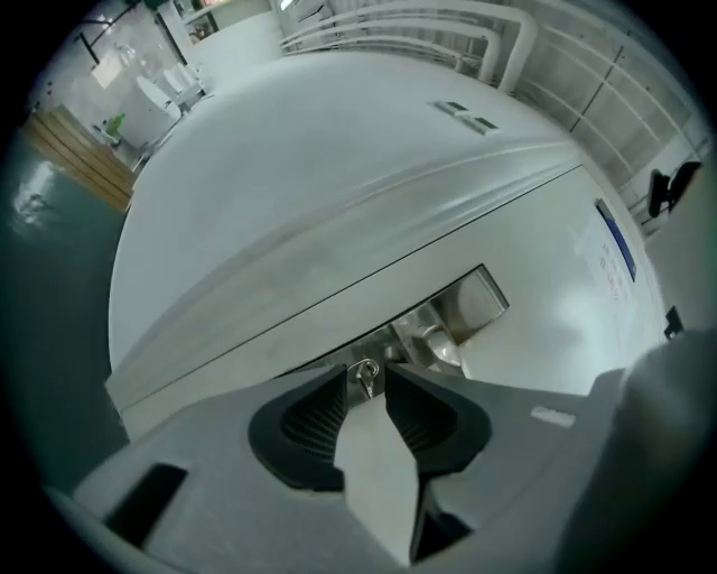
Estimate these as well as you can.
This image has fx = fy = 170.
<question>farther from camera: the point at (459,212) or the lock plate at pixel (477,303)?</question>
<answer>the point at (459,212)</answer>
<question>farther from camera: the point at (304,272) or the key at pixel (366,380)?</question>
<answer>the point at (304,272)</answer>
<question>Give the 3D distance separating the key at pixel (366,380) and the point at (459,212).</question>
<answer>260 mm</answer>
<question>Which one is closer up, the point at (403,358) or the point at (437,271)?</question>
<answer>the point at (403,358)</answer>
